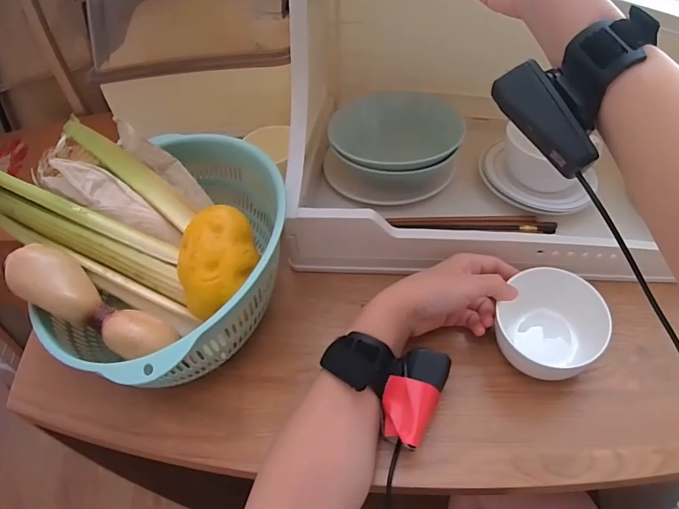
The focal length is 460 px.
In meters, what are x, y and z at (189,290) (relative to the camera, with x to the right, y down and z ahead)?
(-0.119, 0.026, 0.340)

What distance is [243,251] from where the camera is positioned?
34.3 cm

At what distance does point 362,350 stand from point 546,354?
0.544ft

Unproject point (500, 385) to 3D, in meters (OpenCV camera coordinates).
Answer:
(0.136, 0.114, 0.362)

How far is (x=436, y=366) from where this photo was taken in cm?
33.2

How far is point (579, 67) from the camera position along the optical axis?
206 millimetres

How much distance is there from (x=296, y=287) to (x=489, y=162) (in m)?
0.263

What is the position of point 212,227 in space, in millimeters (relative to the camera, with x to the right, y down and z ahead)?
(-100, -21, 344)

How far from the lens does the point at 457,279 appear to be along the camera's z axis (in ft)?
1.106

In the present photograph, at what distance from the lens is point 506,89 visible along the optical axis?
230 mm

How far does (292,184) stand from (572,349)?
0.300 m

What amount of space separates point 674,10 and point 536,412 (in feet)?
1.499

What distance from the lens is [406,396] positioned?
0.320 m

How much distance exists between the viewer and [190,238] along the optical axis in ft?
1.130

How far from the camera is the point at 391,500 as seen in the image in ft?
2.962

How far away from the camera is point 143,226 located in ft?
1.294
